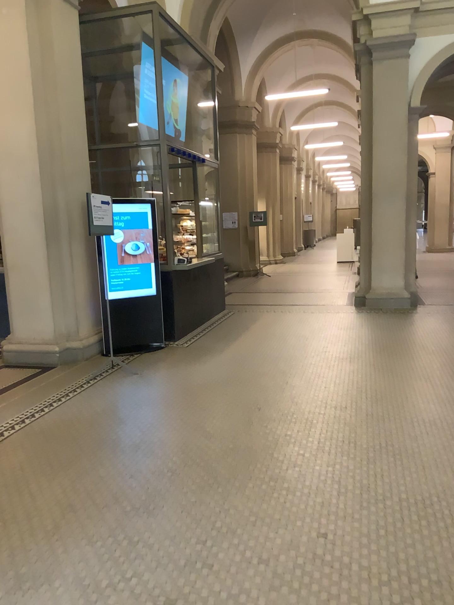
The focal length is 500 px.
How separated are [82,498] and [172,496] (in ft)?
1.62

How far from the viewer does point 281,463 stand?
10.2 feet

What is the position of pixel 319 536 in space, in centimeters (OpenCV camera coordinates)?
(43, 111, 237)

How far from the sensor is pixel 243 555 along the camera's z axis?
2262mm

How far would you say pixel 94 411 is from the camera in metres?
4.07

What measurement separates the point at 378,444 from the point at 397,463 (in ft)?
0.88

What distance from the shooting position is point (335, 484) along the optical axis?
111 inches

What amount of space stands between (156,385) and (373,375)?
2.01m

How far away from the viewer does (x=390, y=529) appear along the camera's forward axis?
94.6 inches

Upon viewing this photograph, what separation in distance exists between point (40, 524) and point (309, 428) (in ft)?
6.18

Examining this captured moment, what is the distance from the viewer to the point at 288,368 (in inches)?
196

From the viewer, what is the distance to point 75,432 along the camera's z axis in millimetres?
3666

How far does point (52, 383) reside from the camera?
486cm

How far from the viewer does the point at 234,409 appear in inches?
159

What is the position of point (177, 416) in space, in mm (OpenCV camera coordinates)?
(-393, 896, 3916)

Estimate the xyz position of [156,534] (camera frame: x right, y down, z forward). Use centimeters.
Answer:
(-35, 113, 243)

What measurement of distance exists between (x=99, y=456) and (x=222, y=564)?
1.35 m
